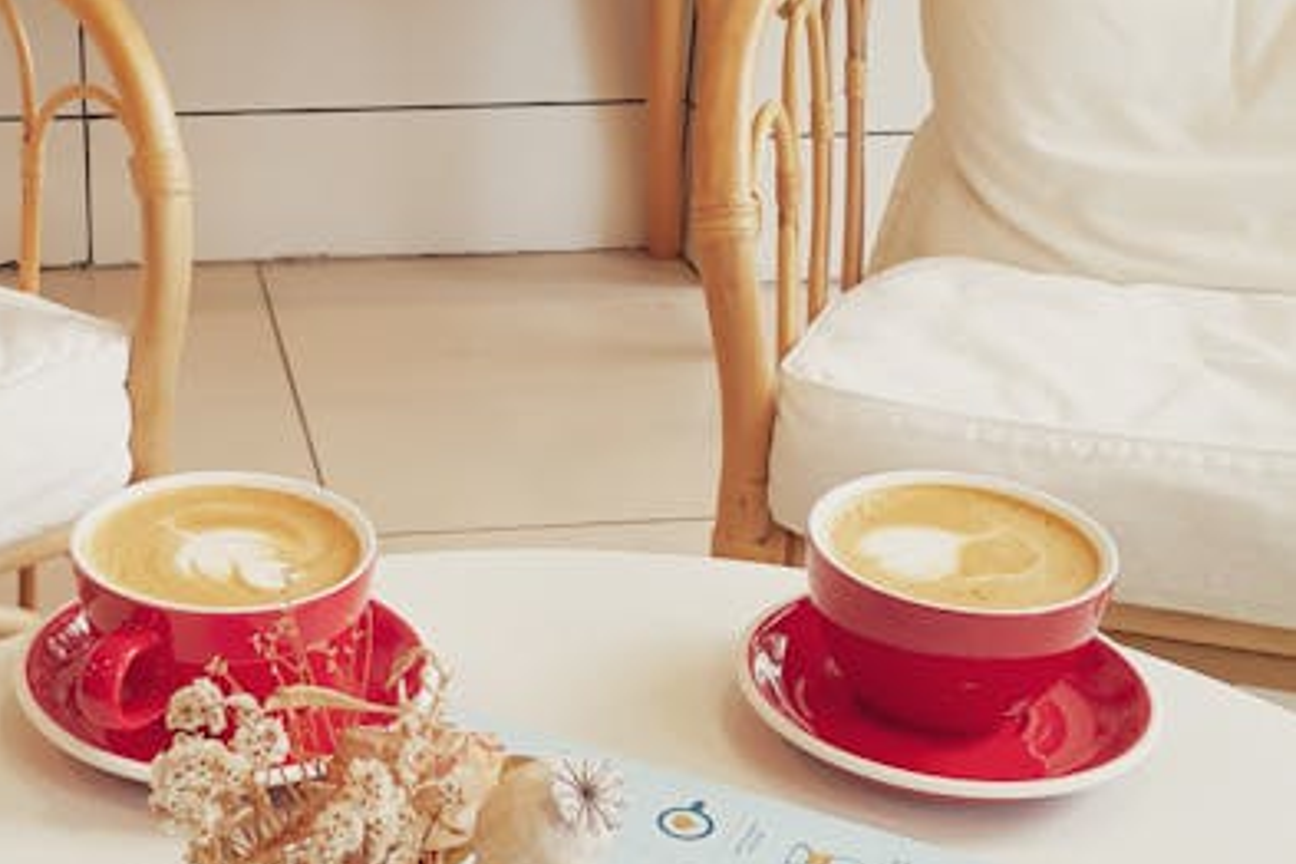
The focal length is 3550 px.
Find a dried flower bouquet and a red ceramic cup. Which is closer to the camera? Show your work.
Dried flower bouquet: at (361, 819), depth ≈ 99.1 cm
Red ceramic cup: at (925, 608), depth ≈ 134.3 cm
Depths: 99.1 < 134.3
Closer to the camera: dried flower bouquet
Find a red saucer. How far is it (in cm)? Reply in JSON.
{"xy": [934, 763], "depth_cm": 134.4}
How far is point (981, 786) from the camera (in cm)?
131.7
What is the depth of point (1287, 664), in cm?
170.0
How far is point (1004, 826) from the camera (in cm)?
132.5
